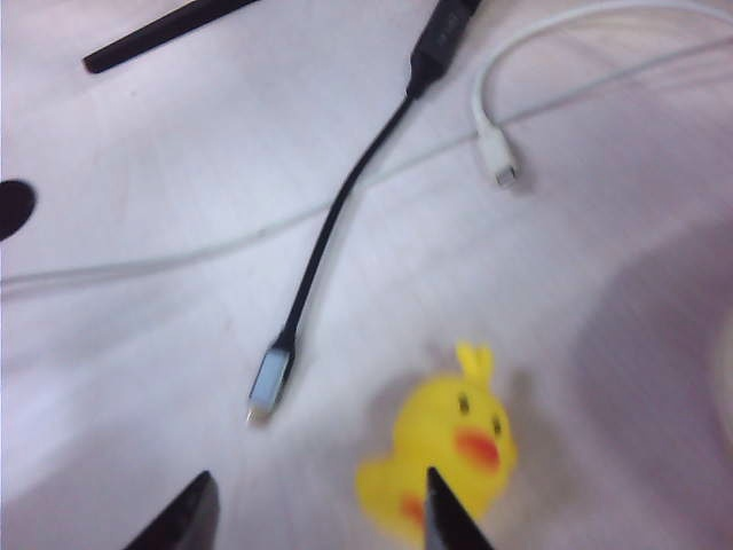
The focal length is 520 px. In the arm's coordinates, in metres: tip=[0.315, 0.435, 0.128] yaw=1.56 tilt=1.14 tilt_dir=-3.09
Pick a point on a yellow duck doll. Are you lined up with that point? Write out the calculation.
Yellow duck doll: at (451, 426)
Where the gripper would land, going straight down: (376, 529)
Offset right in the picture ≈ 0.024 m
Offset up in the picture ≈ 0.023 m
Picture right, in the arm's axes = (cos(yaw), sin(yaw)) = (cos(1.56), sin(1.56)) = (0.011, 1.000)
Picture up, in the arm's axes = (-sin(yaw), cos(yaw)) = (-1.000, 0.011)
Move = offset right × picture right + offset up × picture up = 0.024 × (0.011, 1.000) + 0.023 × (-1.000, 0.011) = (-0.023, 0.024) m
Goal = tip + move = (0.315, 0.435) + (-0.023, 0.024) = (0.292, 0.459) m
Distance to move = √((-0.023)² + 0.024²) = 0.033 m
Lined up (within 0.02 m)? 0.033 ≥ 0.02, so no
